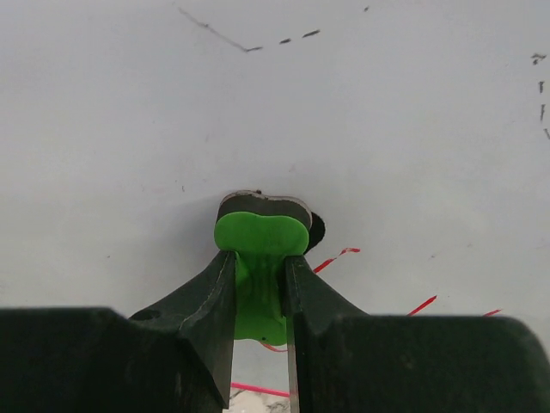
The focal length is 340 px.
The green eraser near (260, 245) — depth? I'd say 12.9 cm.
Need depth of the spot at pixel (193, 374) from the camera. It's 6.8 cm away.
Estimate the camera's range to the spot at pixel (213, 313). It's roughly 8.6 cm from the lens.
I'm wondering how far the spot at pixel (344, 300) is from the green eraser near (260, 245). Around 4.7 cm, point to point.
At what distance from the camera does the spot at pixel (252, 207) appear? That's 12.7 cm.
